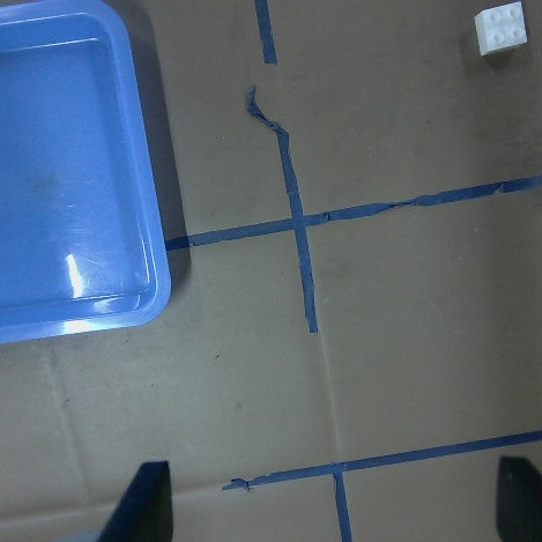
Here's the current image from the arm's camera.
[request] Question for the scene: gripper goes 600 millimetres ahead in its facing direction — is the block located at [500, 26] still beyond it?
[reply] no
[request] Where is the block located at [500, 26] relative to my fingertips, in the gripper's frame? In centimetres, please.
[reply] 15.4 centimetres right / 23.3 centimetres up / 28.5 centimetres forward
